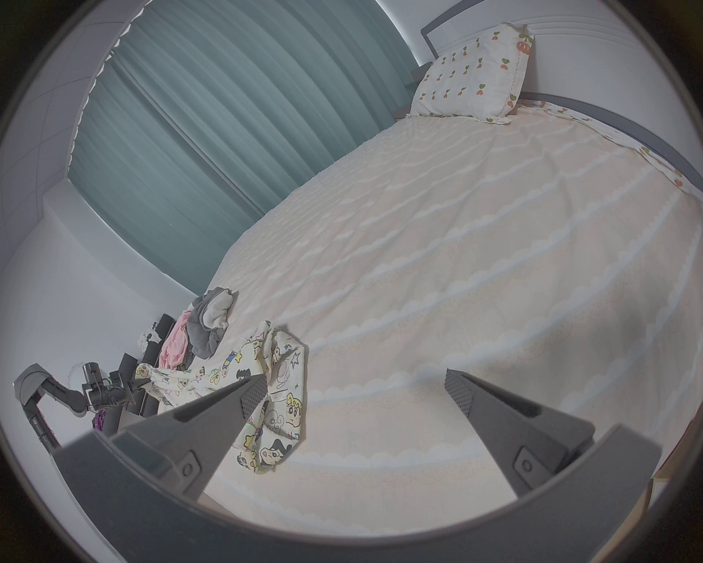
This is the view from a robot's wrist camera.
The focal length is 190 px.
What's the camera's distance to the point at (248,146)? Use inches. 44.6 inches
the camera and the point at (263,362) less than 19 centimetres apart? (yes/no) No
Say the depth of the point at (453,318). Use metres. 0.183 metres
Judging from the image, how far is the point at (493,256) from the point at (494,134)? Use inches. 15.5 inches
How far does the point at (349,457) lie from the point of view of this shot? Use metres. 0.152 metres
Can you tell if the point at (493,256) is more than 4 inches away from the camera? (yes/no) Yes
